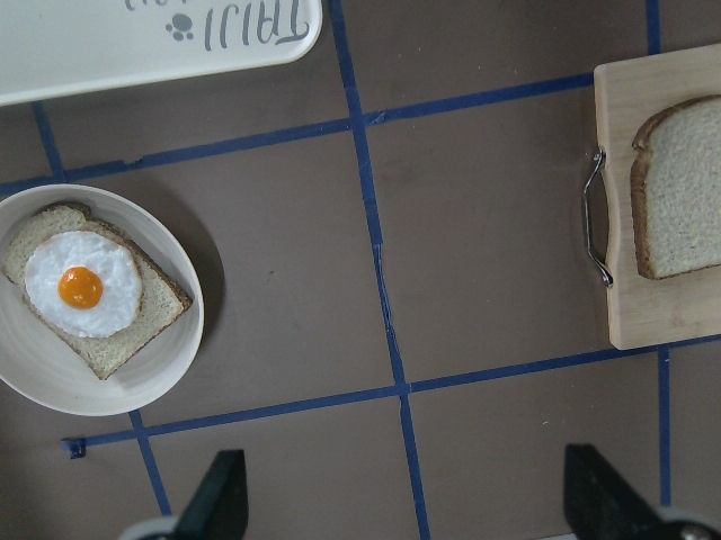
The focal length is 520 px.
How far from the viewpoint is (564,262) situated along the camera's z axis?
44.7 cm

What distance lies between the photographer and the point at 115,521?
507 millimetres

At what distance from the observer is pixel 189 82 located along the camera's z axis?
0.40 m

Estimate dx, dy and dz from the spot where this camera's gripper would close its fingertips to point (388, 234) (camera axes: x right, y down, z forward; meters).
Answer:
(0.007, -0.087, 0.278)

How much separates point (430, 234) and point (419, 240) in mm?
11

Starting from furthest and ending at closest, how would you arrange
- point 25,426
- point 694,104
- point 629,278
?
point 25,426 → point 629,278 → point 694,104

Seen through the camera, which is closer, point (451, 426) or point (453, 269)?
point (453, 269)

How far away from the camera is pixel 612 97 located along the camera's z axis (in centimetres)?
40.0

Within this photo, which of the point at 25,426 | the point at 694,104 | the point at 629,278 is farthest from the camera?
the point at 25,426

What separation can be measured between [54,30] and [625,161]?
1.484ft

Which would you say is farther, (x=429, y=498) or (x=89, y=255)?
(x=429, y=498)

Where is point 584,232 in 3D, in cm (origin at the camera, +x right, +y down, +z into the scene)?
(18.4, -2.9, 44.0)

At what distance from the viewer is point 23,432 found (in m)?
0.48

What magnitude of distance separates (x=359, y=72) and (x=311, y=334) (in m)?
0.22

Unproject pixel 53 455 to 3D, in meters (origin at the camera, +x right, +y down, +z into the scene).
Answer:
(-0.295, 0.178, 0.488)

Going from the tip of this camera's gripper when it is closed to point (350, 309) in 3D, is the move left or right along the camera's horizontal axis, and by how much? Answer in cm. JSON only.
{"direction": "left", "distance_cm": 2.5}

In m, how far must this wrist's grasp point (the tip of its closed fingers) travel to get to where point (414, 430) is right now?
0.34

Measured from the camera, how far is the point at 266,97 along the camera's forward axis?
0.41 metres

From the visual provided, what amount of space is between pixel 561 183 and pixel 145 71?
1.123 feet

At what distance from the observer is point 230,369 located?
0.47 m

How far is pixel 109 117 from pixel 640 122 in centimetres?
41.6

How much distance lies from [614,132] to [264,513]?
0.47 meters

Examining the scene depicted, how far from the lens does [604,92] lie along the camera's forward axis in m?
0.40

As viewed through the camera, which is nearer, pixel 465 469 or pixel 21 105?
pixel 21 105

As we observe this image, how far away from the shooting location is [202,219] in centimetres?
43.3

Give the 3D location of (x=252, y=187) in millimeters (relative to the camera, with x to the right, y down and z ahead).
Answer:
(-93, -65, 426)

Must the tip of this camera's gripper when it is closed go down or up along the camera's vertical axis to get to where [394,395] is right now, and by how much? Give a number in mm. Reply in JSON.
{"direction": "down", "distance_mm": 58}
